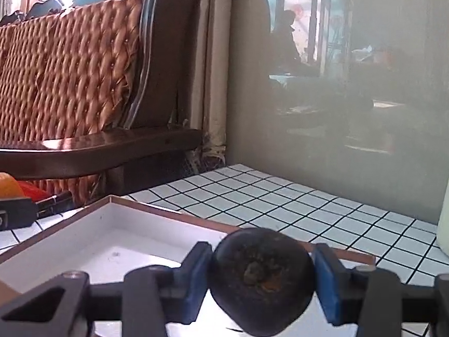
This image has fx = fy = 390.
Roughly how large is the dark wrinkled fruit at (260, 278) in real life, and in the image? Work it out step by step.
Actual size ≈ 3.5 cm
Edge pixels: (225, 313), (298, 242)
Apparent size = √((298 − 225)² + (313 − 242)²) = 102 px
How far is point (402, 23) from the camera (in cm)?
57.6
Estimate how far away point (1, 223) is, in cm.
17.4
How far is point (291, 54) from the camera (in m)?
0.718
